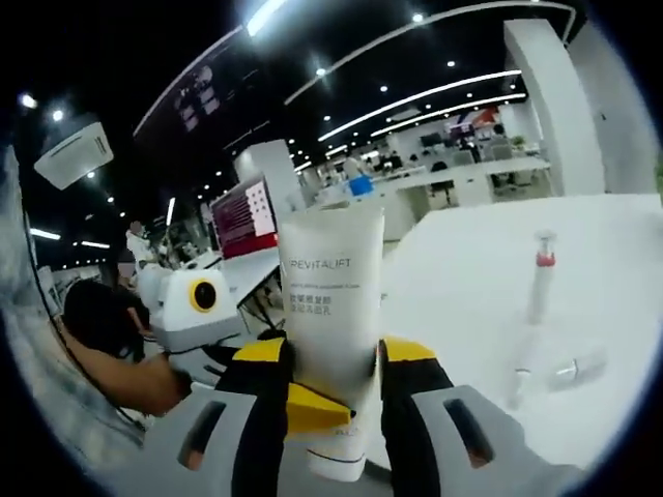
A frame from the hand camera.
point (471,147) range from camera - 342 cm.
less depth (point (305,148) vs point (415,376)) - Point (415,376).
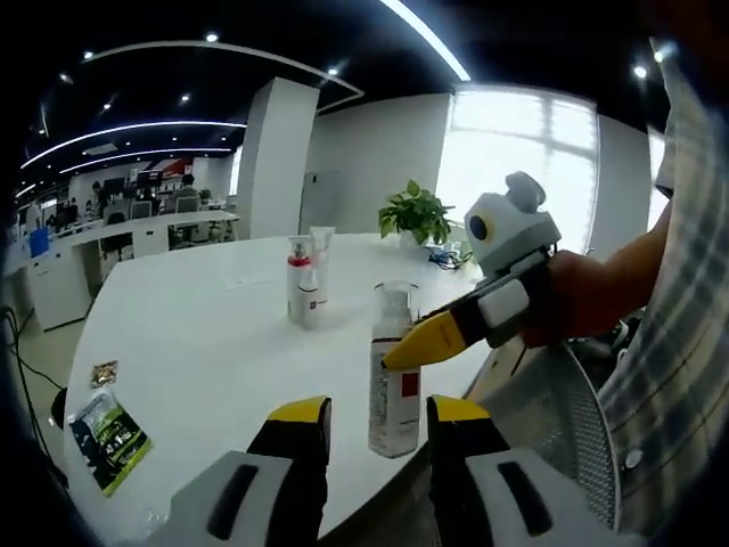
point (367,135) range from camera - 282 cm.
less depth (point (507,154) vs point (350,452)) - Point (350,452).
